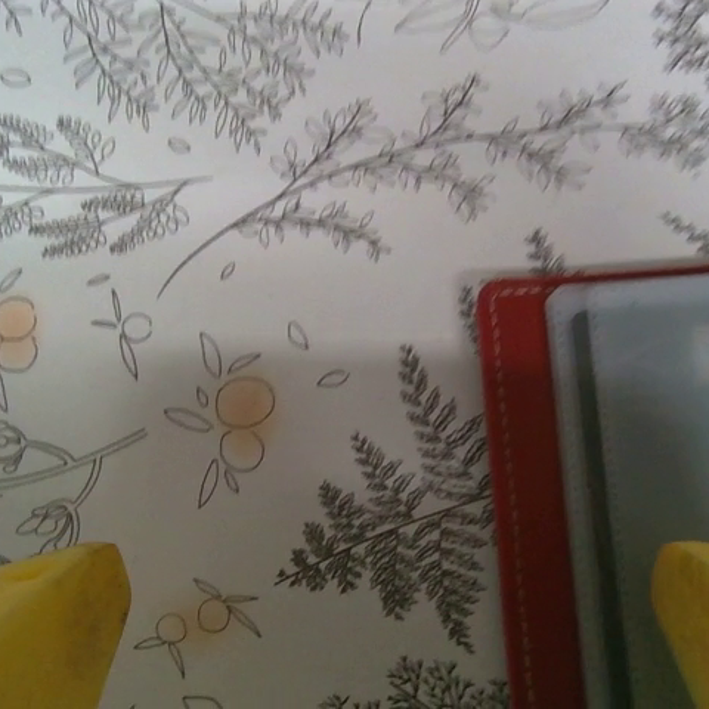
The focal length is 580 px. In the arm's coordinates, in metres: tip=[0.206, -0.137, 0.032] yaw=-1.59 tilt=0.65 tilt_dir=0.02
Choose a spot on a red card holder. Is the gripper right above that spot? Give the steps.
Red card holder: pixel (544, 650)
Where the gripper would land: (413, 548)
Offset right in the image ≈ 0.025 m
Offset up in the image ≈ -0.019 m
Image right, in the arm's axes = (cos(yaw), sin(yaw)) = (cos(-1.59), sin(-1.59)) = (-0.019, -1.000)
Image up, in the arm's axes = (-sin(yaw), cos(yaw)) = (1.000, -0.019)
Move = offset right * image right + offset up * image up = 0.025 * (-0.019, -1.000) + (-0.019) * (1.000, -0.019) = (-0.019, -0.025) m
Target = tip + move = (0.206, -0.137) + (-0.019, -0.025) = (0.187, -0.162) m
Distance to move = sqrt((-0.019)^2 + (-0.025)^2) = 0.031 m
Lined up (within 0.02 m)? 0.031 >= 0.02, so no
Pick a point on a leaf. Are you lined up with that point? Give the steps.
Leaf: pixel (182, 417)
Where the gripper would land: (413, 548)
Offset right in the image ≈ -0.050 m
Offset up in the image ≈ 0.027 m
Image right, in the arm's axes = (cos(yaw), sin(yaw)) = (cos(-1.59), sin(-1.59)) = (-0.019, -1.000)
Image up, in the arm's axes = (-sin(yaw), cos(yaw)) = (1.000, -0.019)
Move = offset right * image right + offset up * image up = -0.050 * (-0.019, -1.000) + 0.027 * (1.000, -0.019) = (0.028, 0.049) m
Target = tip + move = (0.206, -0.137) + (0.028, 0.049) = (0.234, -0.088) m
Distance to move = sqrt(0.028^2 + 0.049^2) = 0.056 m
Lined up (within 0.02 m)? 0.056 >= 0.02, so no
